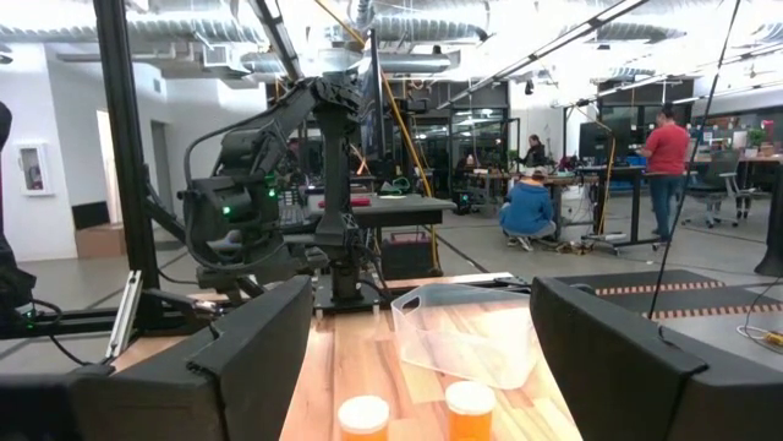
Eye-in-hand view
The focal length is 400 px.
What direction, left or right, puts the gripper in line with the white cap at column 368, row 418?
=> left
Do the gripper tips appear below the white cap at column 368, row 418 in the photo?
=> no
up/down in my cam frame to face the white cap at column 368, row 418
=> down
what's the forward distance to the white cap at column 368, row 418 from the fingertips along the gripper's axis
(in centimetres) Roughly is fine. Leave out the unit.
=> 17
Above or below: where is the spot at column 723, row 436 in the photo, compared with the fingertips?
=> below
